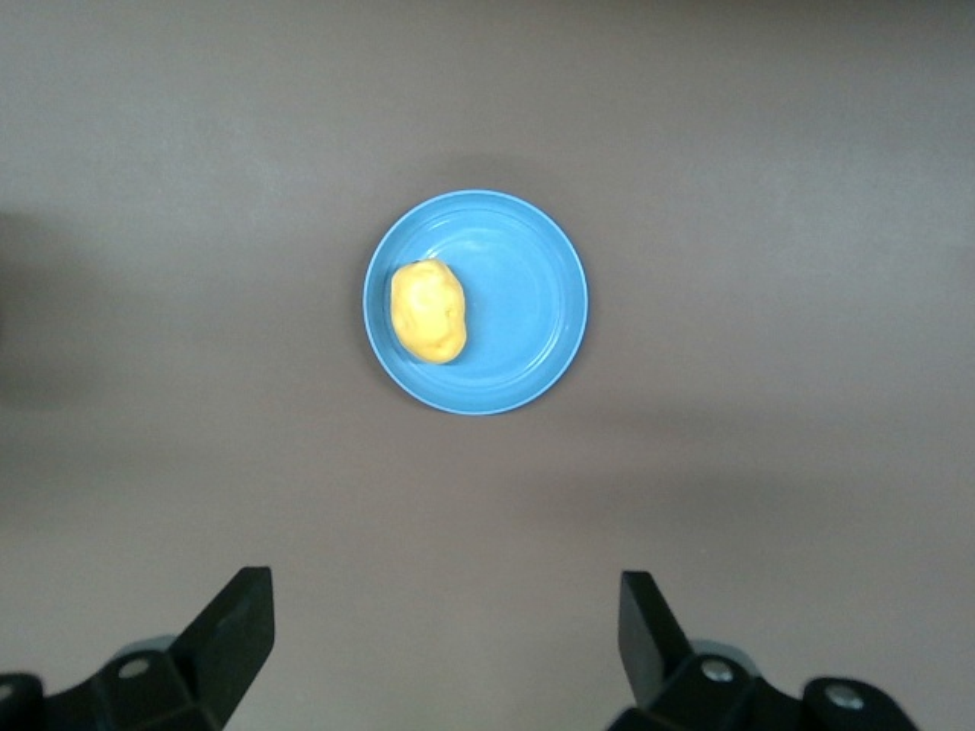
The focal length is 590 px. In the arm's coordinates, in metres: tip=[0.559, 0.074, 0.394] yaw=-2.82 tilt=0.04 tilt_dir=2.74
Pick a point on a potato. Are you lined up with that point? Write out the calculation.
Potato: pixel (428, 309)
Spot straight below the gripper: (462, 372)
Offset right in the picture ≈ -0.026 m
Offset up in the picture ≈ 0.060 m
Picture right, in the arm's axes = (cos(yaw), sin(yaw)) = (cos(-2.82), sin(-2.82)) = (-0.949, -0.316)
Picture up, in the arm's axes = (-sin(yaw), cos(yaw)) = (0.316, -0.949)
Move = offset right × picture right + offset up × picture up = -0.026 × (-0.949, -0.316) + 0.060 × (0.316, -0.949) = (0.044, -0.049) m
Goal = tip + move = (0.559, 0.074) + (0.044, -0.049) = (0.603, 0.025) m
Distance to move = √(0.044² + (-0.049)²) = 0.066 m
Lined up (within 0.02 m)? 0.066 ≥ 0.02, so no
